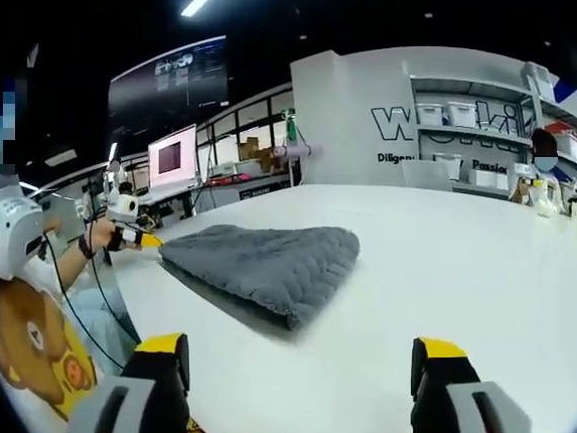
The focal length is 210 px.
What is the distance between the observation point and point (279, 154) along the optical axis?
2.514 metres

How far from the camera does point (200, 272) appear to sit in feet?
0.921

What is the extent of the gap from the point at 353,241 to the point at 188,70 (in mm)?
891

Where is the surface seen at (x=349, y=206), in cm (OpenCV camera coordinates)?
(20.3, -3.4, 68.6)

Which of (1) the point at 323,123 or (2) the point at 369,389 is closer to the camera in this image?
(2) the point at 369,389

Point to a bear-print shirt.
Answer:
(29, 341)

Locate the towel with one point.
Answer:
(271, 260)

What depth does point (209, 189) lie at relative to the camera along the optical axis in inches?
101.51

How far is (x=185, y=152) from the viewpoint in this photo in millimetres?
764

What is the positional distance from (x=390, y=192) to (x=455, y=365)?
959mm

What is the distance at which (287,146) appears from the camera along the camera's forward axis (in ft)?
8.319

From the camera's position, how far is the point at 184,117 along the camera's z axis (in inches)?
28.86

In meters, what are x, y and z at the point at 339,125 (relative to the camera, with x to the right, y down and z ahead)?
(0.685, -1.274, 2.687)

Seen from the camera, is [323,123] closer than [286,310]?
No

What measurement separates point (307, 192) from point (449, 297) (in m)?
0.896

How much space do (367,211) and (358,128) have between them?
2408 mm

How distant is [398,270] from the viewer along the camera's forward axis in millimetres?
274

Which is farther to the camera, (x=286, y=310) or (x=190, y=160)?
(x=190, y=160)

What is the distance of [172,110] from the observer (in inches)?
27.46
